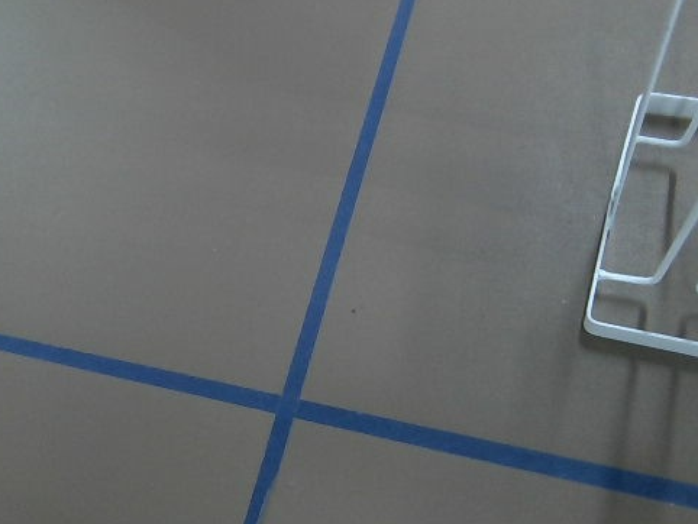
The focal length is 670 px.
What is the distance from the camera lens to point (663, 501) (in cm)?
28.8

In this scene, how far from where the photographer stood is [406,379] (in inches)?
13.13

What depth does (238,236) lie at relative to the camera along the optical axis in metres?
0.392

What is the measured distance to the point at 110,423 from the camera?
35.6cm

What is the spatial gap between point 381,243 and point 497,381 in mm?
97

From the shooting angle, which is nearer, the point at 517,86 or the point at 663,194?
the point at 663,194

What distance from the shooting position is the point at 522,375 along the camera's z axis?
12.73 inches

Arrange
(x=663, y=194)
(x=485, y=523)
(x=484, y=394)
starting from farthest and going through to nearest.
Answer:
(x=663, y=194)
(x=484, y=394)
(x=485, y=523)

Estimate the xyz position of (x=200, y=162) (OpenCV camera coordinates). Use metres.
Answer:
(-0.094, -0.063, 0.422)

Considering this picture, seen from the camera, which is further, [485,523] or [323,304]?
[323,304]

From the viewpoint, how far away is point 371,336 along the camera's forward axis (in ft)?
1.140

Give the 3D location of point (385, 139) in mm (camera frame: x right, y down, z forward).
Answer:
(21, -72, 400)

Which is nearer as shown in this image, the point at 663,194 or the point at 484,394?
the point at 484,394

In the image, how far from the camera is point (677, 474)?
292 mm

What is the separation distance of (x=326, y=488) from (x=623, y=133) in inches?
9.50

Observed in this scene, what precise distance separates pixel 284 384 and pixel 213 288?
0.074 meters

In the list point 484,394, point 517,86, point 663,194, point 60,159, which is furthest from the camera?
point 60,159

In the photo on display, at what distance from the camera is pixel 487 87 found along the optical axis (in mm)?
401

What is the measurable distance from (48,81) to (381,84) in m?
0.251

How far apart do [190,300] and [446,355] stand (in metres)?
0.149

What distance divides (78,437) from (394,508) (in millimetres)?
177

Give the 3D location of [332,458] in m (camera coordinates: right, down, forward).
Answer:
(-0.008, 0.096, 0.324)

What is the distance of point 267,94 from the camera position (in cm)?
43.5
